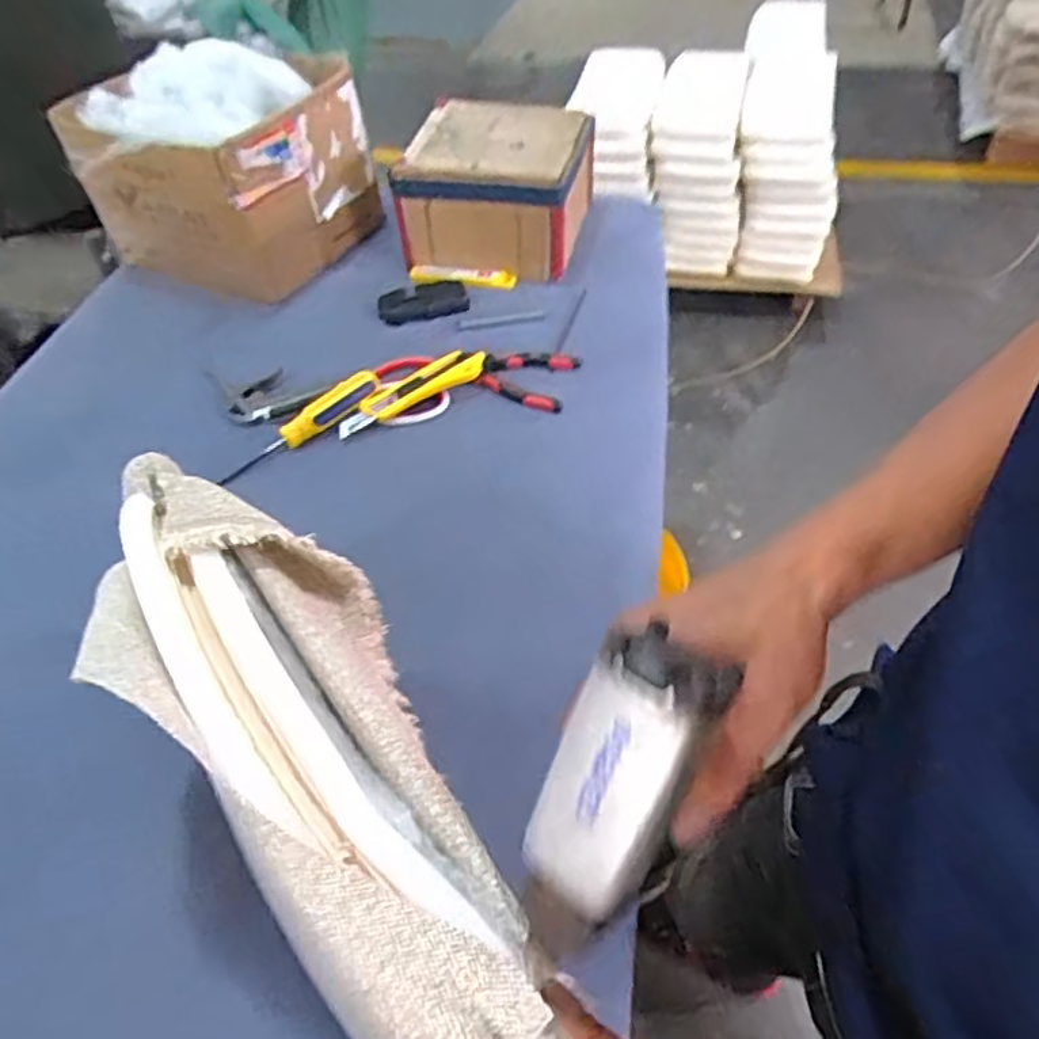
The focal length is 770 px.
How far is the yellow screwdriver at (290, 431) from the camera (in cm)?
78.8
